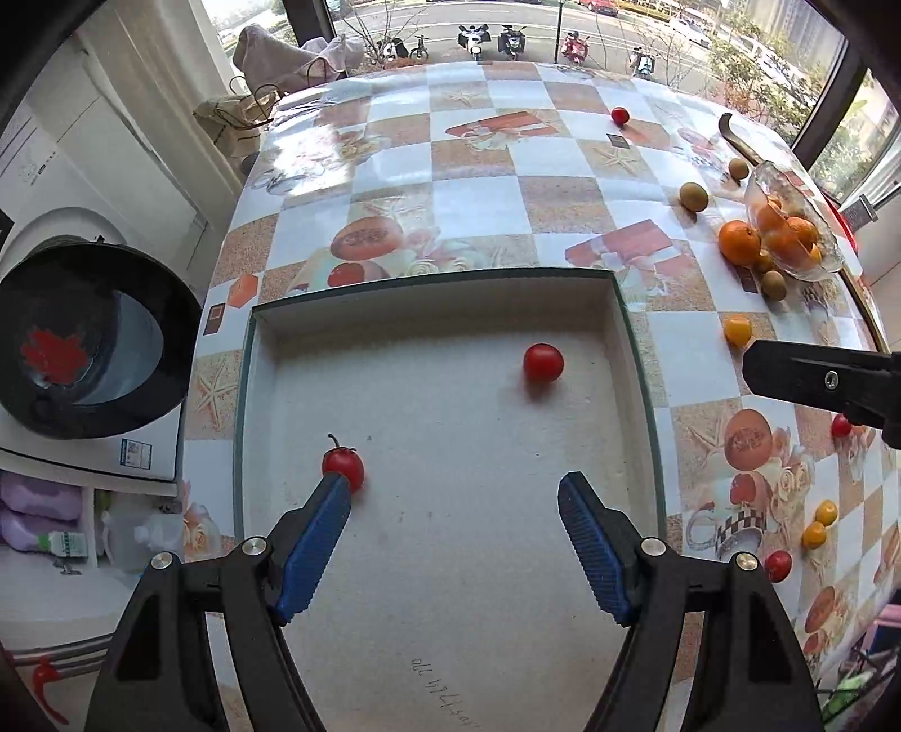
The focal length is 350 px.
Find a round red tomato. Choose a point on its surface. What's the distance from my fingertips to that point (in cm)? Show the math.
Where the fingertips would meet: at (453, 475), depth ≈ 13.1 cm
Round red tomato: at (542, 362), depth ≈ 17.2 cm
Ahead = object depth − fingertip depth = 17.2 − 13.1 = 4.1 cm
Right of the fingertips ≈ 4.5 cm
Down from the fingertips ≈ -4.6 cm
Total distance = √(ahead² + right² + down²) = √(4.1² + 4.5² + (-4.6)²) = 7.6 cm
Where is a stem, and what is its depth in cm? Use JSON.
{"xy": [336, 442], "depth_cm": 18.3}
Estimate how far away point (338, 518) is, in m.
0.10
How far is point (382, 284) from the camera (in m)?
0.18
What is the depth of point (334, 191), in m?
0.24
